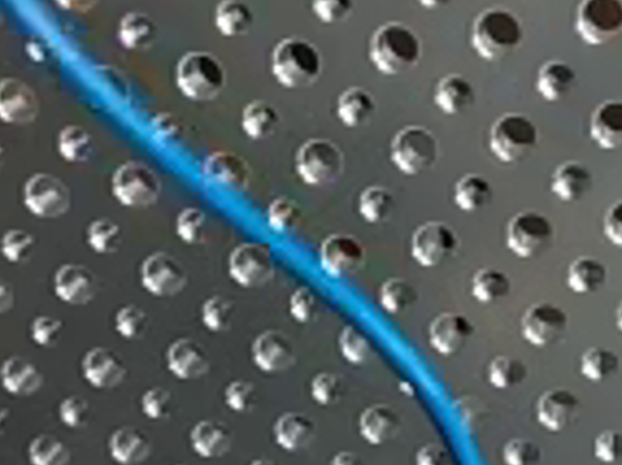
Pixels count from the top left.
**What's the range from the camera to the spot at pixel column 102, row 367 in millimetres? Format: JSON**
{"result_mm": 303}

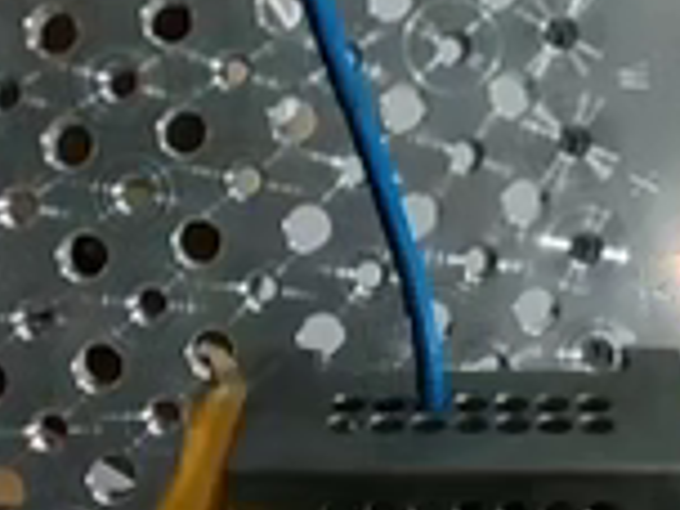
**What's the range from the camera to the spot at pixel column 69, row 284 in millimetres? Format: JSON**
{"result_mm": 243}

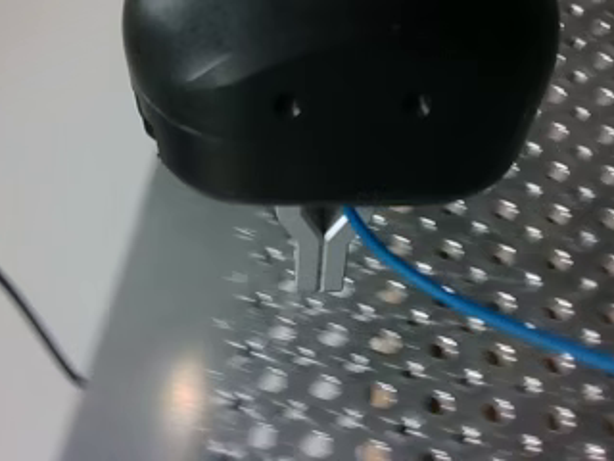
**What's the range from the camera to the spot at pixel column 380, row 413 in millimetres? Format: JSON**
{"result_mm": 209}

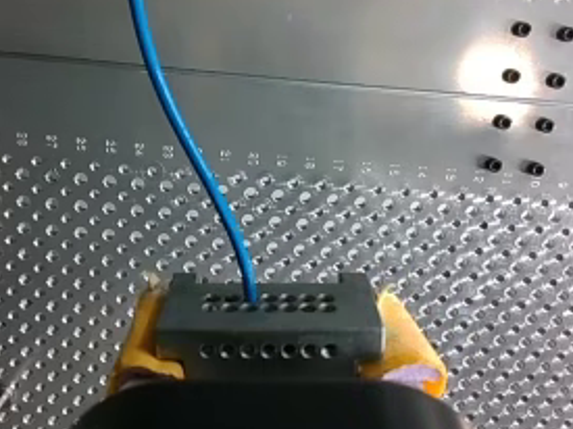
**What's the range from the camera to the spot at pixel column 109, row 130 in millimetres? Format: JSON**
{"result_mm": 429}

